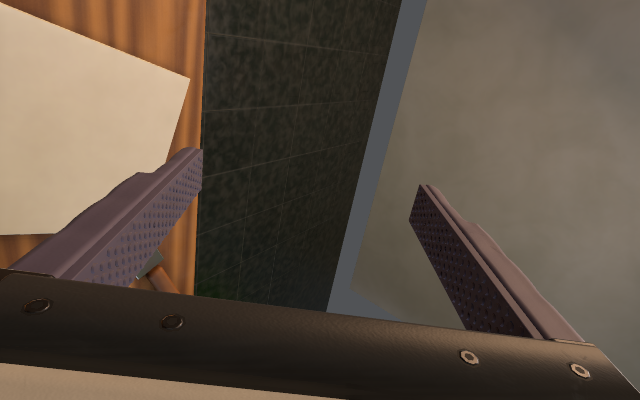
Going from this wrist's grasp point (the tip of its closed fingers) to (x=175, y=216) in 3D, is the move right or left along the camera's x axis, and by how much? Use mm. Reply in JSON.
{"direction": "left", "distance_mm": 59}

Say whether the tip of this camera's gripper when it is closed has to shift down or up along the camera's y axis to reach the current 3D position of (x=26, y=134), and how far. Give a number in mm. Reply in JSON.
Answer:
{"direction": "up", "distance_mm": 63}

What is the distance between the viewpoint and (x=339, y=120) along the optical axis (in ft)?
7.745

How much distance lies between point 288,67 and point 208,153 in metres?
0.589

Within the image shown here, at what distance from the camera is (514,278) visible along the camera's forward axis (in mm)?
127

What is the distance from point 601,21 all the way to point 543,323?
2763mm

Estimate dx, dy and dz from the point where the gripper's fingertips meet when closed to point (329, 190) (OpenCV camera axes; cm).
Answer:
(7.3, -6.0, 241.3)

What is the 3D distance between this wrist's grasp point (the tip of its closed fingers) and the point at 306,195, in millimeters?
2195

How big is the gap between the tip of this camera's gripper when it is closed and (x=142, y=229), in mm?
99

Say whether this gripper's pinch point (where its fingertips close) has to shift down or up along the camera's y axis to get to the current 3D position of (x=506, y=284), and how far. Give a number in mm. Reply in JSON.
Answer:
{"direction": "down", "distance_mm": 36}

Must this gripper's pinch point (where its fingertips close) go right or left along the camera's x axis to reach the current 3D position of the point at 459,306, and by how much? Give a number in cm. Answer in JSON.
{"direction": "right", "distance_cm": 6.0}

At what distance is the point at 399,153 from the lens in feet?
10.082

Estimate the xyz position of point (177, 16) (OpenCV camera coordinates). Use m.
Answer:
(-0.186, -0.240, 0.479)

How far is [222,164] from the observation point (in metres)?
1.707

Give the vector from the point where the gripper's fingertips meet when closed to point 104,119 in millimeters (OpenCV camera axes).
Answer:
(-261, -92, 244)

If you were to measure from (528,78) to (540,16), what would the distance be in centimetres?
36.7

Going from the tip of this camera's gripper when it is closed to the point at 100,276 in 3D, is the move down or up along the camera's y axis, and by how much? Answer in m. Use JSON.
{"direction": "down", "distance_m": 0.029}

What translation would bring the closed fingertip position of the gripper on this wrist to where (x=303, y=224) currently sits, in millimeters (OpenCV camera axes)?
(-108, 176, 2311)

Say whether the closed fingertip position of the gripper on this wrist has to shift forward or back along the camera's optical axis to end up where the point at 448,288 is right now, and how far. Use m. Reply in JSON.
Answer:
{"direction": "back", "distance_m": 0.054}

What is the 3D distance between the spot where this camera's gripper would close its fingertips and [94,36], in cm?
36.9
